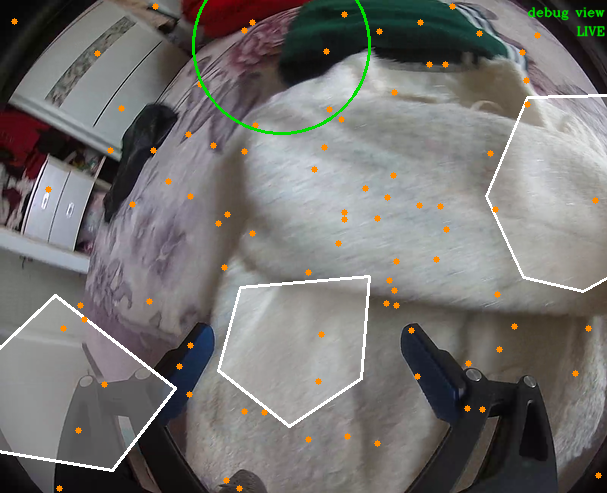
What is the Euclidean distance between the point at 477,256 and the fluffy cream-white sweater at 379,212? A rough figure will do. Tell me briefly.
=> Approximately 3 inches.
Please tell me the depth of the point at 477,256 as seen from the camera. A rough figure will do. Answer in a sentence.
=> That's 4 inches.
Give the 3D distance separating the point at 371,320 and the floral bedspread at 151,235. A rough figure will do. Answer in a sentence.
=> They're about 14 inches apart.
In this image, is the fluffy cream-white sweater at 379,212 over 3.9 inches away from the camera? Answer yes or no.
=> Yes.
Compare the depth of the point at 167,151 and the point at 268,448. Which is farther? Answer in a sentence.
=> It's the point at 167,151.
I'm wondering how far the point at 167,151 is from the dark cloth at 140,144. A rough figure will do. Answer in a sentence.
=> My estimate is 4 inches.
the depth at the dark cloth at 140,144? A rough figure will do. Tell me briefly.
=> 16 inches or so.
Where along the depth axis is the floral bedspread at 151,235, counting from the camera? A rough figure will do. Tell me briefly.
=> 13 inches.
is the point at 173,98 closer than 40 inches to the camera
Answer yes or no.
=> Yes.
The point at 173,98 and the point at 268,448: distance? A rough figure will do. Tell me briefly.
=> Somewhere around 34 inches.
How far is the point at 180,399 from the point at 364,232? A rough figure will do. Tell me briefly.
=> ~5 inches
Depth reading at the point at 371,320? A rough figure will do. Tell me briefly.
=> Close to 6 inches.
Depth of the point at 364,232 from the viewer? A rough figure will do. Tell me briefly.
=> 5 inches.
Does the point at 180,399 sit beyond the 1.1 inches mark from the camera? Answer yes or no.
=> Yes.
